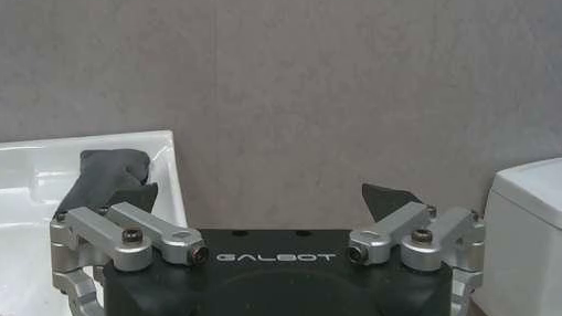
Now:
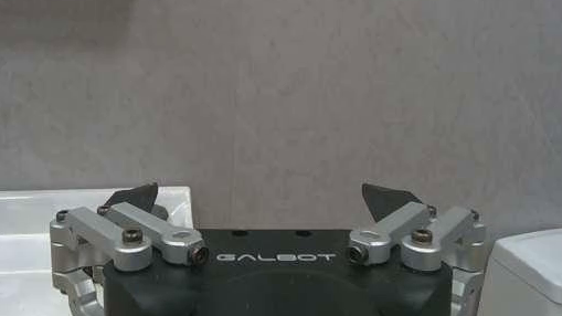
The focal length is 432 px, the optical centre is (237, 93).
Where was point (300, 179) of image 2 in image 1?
[291, 118]
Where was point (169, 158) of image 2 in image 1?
[148, 101]
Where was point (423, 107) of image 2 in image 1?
[418, 35]
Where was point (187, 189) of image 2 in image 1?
[169, 133]
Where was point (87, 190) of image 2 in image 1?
[62, 139]
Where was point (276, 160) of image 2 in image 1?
[264, 99]
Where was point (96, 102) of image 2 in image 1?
[62, 42]
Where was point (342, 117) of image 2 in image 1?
[333, 49]
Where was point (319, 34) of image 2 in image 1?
out of view
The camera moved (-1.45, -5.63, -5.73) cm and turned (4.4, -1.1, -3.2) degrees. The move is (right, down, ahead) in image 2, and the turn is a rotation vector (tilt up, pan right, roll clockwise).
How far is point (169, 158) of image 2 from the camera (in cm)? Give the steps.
In image 1: (148, 101)
Lens distortion: small
With the camera's turn undone = (148, 101) rotated by (-4.4, 1.1, 3.2) degrees = (155, 129)
Shift in y = 129 - 158 = -29 px
Pixels from centre = 129 - 93 = 36 px
Depth = (focal length * move down - pixels from centre * move ahead) / shift = (432 * (-5.63) - 36 * (-5.73)) / (-29) = (-2432.16 - (-206.28)) / (-29) = -2225.88 / (-29) = 76.8 cm
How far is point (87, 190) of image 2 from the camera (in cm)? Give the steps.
In image 1: (62, 139)
Lens distortion: small
With the camera's turn undone = (62, 139) rotated by (-4.4, 1.1, 3.2) degrees = (67, 163)
Shift in y = 163 - 190 = -27 px
Pixels from centre = 163 - 93 = 70 px
Depth = (focal length * move down - pixels from centre * move ahead) / shift = (432 * (-5.63) - 70 * (-5.73)) / (-27) = (-2432.16 - (-401.1)) / (-27) = -2031.06 / (-27) = 75.2 cm
